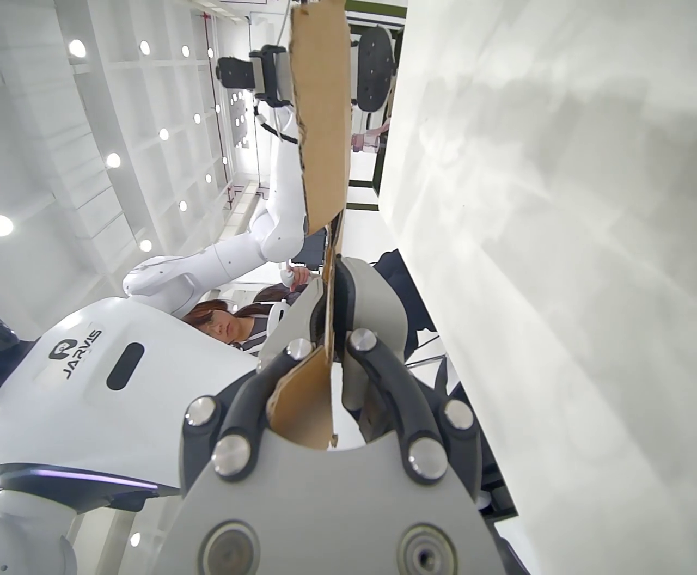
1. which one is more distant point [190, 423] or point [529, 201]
point [529, 201]
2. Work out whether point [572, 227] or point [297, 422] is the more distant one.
point [572, 227]
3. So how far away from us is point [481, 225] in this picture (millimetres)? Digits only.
292
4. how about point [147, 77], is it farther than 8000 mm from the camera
Nope
